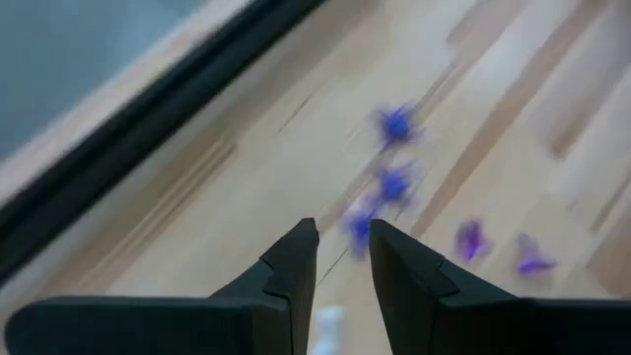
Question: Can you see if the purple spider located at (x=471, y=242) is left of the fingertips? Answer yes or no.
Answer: No.

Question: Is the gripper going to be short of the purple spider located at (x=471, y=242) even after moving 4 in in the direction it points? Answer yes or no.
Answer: No.

